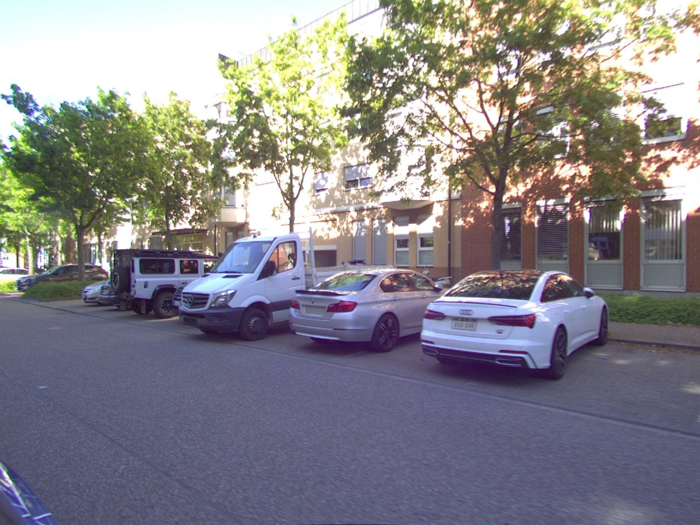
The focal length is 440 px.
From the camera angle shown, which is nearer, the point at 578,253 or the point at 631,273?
the point at 631,273

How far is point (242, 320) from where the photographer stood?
902 cm

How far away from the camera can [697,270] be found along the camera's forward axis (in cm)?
1378

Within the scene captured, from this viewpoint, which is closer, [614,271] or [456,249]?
[614,271]

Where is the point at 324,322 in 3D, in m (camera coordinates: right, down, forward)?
(-0.44, 1.00, 7.54)

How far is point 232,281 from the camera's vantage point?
9093mm

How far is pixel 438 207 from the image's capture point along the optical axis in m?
20.0

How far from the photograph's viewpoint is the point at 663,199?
47.4ft

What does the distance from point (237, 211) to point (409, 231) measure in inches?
533

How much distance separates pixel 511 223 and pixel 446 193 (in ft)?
16.4

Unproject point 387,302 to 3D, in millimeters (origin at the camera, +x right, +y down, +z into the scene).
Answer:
(688, 725, 8006)

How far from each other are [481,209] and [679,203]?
7.45 meters

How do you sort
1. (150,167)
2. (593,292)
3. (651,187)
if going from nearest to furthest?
(593,292) → (651,187) → (150,167)

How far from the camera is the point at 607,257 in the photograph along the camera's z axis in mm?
15698

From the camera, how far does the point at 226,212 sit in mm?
29339

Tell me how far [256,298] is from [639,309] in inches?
353

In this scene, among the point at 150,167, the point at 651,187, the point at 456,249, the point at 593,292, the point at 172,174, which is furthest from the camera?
the point at 172,174

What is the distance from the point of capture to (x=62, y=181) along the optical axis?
845 inches

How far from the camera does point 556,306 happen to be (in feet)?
19.6

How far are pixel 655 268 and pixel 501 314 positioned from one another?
1239cm

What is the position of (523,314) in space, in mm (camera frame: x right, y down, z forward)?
(2185, 638, 5472)

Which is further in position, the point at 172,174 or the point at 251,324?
the point at 172,174

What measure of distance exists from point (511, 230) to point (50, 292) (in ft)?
74.2
